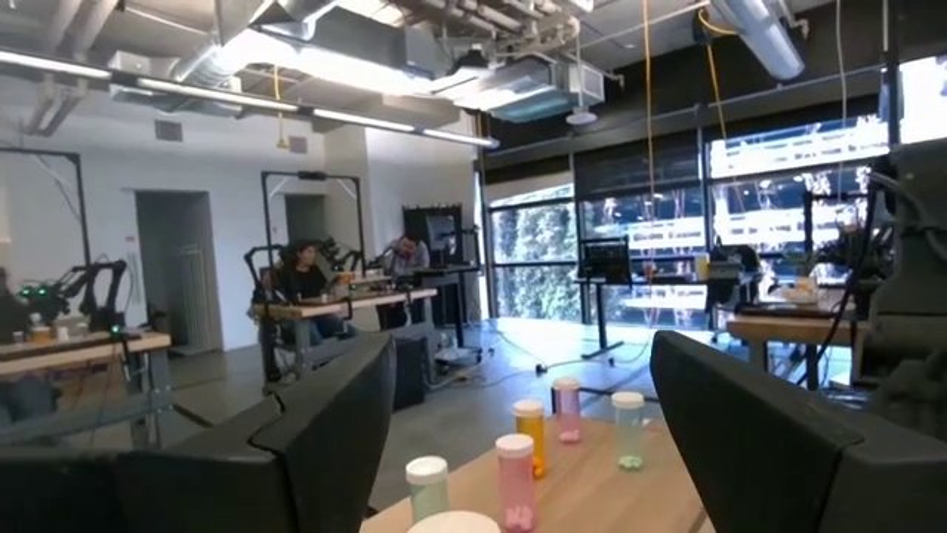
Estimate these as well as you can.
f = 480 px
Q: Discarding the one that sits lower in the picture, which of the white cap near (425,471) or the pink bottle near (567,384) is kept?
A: the pink bottle
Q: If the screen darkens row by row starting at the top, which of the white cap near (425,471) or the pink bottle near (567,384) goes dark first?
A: the pink bottle
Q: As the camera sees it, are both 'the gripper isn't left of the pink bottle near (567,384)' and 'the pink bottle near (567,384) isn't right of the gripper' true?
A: no
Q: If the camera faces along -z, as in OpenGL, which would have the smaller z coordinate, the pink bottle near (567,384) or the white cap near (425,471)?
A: the pink bottle
